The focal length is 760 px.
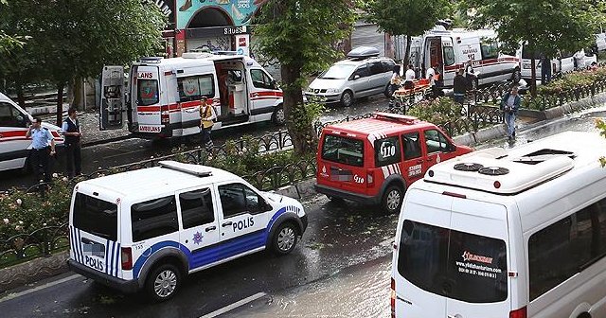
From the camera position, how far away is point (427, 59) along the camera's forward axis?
29.4m

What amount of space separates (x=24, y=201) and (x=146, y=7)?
34.1 ft

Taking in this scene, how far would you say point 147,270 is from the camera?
10023 mm

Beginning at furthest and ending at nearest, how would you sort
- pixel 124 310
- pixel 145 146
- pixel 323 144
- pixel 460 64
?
pixel 460 64
pixel 145 146
pixel 323 144
pixel 124 310

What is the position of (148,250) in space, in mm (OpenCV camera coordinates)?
(-2041, 1205, 10047)

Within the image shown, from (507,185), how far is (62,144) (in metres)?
13.9

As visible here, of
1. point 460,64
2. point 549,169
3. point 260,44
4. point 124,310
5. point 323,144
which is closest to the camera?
point 549,169

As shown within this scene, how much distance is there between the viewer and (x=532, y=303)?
728 centimetres

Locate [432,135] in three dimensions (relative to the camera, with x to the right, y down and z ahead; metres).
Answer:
(2.52, -0.45, 14.88)

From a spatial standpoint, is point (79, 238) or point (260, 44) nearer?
point (79, 238)

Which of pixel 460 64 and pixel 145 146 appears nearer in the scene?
pixel 145 146

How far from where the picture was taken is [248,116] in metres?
23.3

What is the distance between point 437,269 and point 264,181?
8.22 metres

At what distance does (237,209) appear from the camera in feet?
36.9

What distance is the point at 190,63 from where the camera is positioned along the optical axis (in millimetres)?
21109

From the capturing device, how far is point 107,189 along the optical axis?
33.3ft

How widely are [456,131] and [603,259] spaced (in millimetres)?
12547

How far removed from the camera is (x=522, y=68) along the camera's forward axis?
107ft

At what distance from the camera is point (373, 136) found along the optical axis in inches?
542

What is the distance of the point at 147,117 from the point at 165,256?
439 inches

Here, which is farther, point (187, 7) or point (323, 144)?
point (187, 7)

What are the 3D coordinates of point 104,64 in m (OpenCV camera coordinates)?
(-5.39, -2.56, 20.72)

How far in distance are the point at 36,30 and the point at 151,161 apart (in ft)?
21.1
